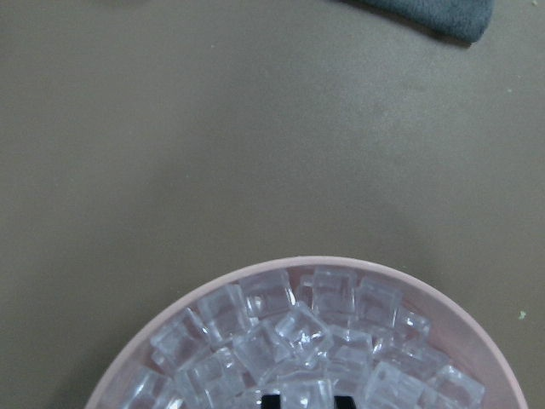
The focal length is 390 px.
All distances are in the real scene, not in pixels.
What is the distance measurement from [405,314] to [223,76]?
18.1cm

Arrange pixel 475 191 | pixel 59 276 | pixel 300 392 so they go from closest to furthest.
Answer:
pixel 300 392
pixel 59 276
pixel 475 191

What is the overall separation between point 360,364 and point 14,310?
20.9cm

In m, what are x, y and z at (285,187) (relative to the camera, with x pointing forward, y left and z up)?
(0.261, -0.008, 0.010)

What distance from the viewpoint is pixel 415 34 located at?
27.2cm

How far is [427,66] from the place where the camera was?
27.3 centimetres

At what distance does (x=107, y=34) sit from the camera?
25.0 centimetres

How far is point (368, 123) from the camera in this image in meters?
0.268

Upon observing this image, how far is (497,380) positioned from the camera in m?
0.181

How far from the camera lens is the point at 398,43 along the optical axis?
0.889 ft

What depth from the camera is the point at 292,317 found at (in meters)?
0.202

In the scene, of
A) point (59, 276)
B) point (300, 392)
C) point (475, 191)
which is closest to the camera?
point (300, 392)

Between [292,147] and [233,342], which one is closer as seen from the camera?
[233,342]

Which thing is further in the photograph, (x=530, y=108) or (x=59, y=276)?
(x=530, y=108)

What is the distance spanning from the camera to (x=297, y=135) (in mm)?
262

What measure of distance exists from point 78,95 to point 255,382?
200mm

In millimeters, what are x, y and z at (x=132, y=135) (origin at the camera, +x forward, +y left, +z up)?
(251, 90, 43)

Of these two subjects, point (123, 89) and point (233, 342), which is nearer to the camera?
point (233, 342)

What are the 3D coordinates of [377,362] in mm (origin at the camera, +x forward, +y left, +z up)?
(203, -54, -82)

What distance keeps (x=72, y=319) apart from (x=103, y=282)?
1.14 inches

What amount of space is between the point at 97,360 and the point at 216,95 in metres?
0.185

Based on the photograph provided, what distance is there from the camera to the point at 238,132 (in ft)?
0.847

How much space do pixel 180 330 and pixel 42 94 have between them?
17.1 cm
